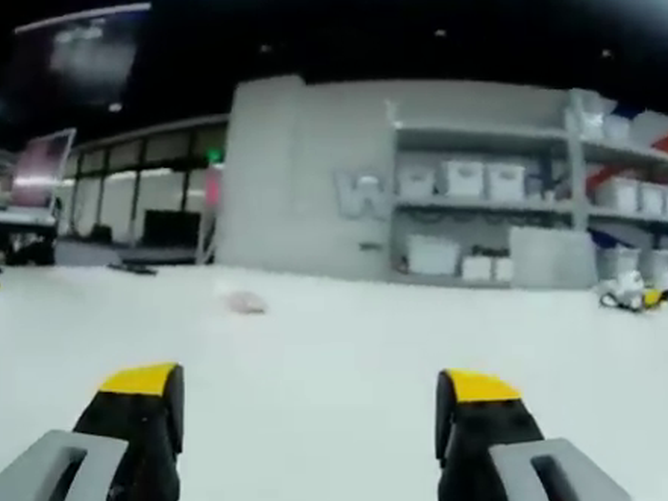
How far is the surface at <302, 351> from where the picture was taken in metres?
0.38
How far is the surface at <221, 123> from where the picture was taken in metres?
3.75
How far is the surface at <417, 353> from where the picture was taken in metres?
0.40
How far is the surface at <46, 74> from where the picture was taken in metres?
0.54
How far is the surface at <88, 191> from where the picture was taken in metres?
3.96
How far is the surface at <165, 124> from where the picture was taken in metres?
3.79
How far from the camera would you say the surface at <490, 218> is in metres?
2.68
